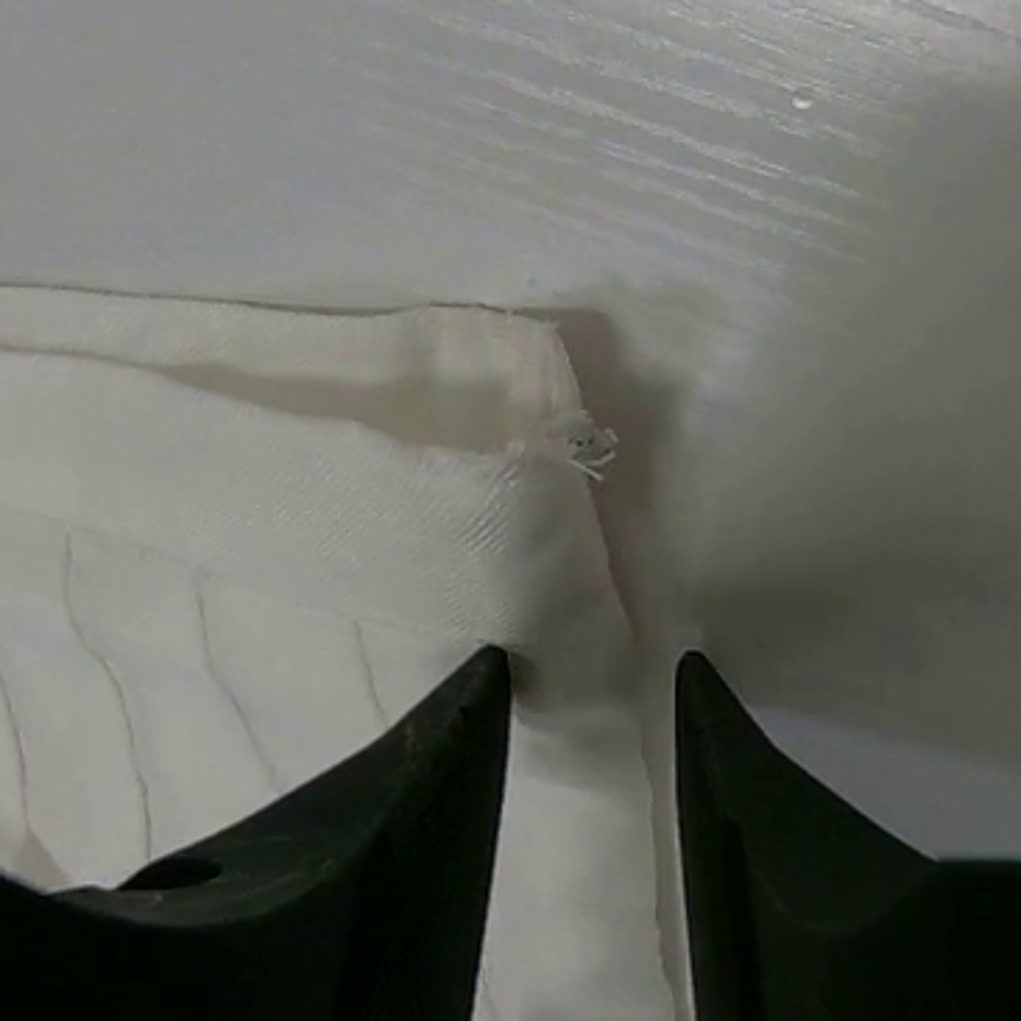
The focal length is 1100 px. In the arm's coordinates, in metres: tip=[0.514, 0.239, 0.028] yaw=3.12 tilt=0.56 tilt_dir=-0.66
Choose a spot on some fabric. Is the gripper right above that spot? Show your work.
Fabric: pixel (85, 564)
Spot straight below the gripper: (595, 662)
Offset right in the image ≈ -0.097 m
Offset up in the image ≈ -0.009 m, ignoring height (the point only appears above the landing spot because of the viewpoint)
Image right, in the arm's axes = (cos(yaw), sin(yaw)) = (cos(3.12), sin(3.12)) = (-1.000, 0.022)
Image up, in the arm's axes = (-sin(yaw), cos(yaw)) = (-0.022, -1.000)
Move = offset right × image right + offset up × image up = -0.097 × (-1.000, 0.022) + (-0.009) × (-0.022, -1.000) = (0.097, 0.007) m
New position = tip + move = (0.514, 0.239) + (0.097, 0.007) = (0.611, 0.246) m
Length of the move = √(0.097² + 0.007²) = 0.097 m
Lined up (within 0.02 m)? 0.097 ≥ 0.02, so no
